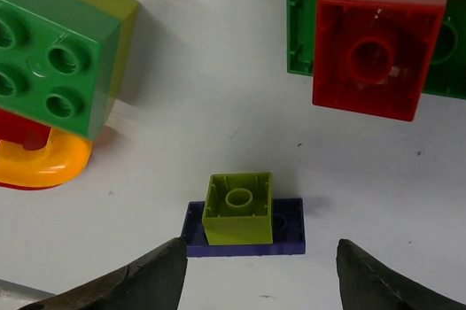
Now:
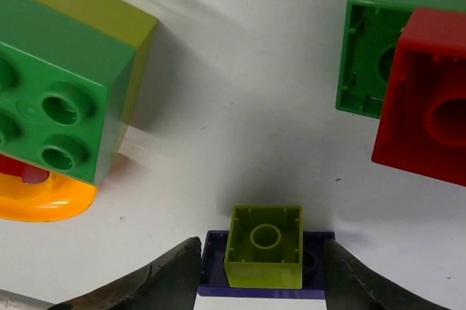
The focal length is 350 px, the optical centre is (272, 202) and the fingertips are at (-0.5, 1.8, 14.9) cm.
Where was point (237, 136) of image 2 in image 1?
[210, 107]
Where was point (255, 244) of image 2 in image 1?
[229, 204]
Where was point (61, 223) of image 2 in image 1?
[57, 192]
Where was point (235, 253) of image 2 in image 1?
[212, 212]
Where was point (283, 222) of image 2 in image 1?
[255, 187]
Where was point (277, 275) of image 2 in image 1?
[250, 233]
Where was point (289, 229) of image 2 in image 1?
[261, 197]
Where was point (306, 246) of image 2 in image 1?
[277, 212]
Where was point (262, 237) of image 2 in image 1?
[236, 198]
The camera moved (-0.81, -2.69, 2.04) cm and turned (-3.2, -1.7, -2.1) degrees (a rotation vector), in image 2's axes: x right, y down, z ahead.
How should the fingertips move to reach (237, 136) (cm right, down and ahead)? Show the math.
In image 1: (210, 107)
Lens distortion: small
With the camera's turn undone = (210, 107) rotated by (3.2, 1.7, 2.1) degrees = (224, 84)
Shift in y = 84 - 136 = -52 px
Pixels from centre = 84 - 202 = -118 px
Depth = (focal length · move down - pixels from centre · move ahead) / shift = (350 · (-2.69) - (-118) · 2.04) / (-52) = (-941.5 - (-240.72)) / (-52) = -700.78 / (-52) = 13.5 cm
Right of the camera = (x - centre x) · depth / focal length = (237 - 272) · 13.5 / 350 = -1.4 cm
Down from the camera = (y - centre y) · depth / focal length = (136 - 202) · 13.5 / 350 = -2.5 cm
From the fingertips = (right, down, depth) - fingertips = (-1.4, -2.5, 13.5) - (-0.5, 1.8, 14.9) = (-0.9, -4.3, -1.4) cm
Would closing now pinch that exact spot? no
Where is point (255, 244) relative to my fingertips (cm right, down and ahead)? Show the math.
In image 1: (229, 204)
Lens distortion: small
With the camera's turn undone = (229, 204) rotated by (3.2, 1.7, 2.1) degrees = (240, 183)
Shift in y = 183 - 244 = -61 px
Pixels from centre = 183 - 202 = -19 px
Depth = (focal length · move down - pixels from centre · move ahead) / shift = (350 · (-2.69) - (-19) · 2.04) / (-61) = (-941.5 - (-38.76)) / (-61) = -902.74 / (-61) = 14.8 cm
Right of the camera = (x - centre x) · depth / focal length = (255 - 272) · 14.8 / 350 = -0.7 cm
Down from the camera = (y - centre y) · depth / focal length = (244 - 202) · 14.8 / 350 = 1.8 cm
From the fingertips = (right, down, depth) - fingertips = (-0.7, 1.8, 14.8) - (-0.5, 1.8, 14.9) = (-0.2, 0.0, -0.1) cm
Would closing now pinch that exact spot? yes
